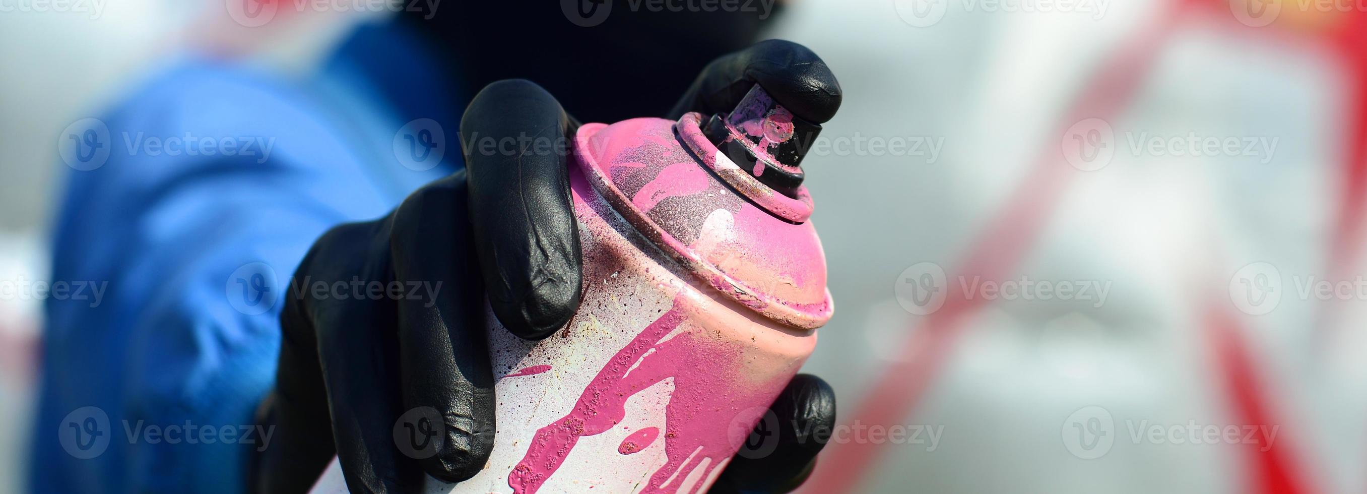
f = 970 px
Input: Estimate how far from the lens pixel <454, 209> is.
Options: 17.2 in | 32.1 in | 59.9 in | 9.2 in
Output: 9.2 in
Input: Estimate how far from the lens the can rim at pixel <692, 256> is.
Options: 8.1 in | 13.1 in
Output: 8.1 in
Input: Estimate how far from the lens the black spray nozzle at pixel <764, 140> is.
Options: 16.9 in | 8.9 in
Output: 8.9 in
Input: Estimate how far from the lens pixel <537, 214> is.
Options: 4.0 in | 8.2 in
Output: 8.2 in
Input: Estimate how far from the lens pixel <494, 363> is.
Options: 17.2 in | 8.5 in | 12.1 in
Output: 8.5 in
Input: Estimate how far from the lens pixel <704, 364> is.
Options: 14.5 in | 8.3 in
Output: 8.3 in
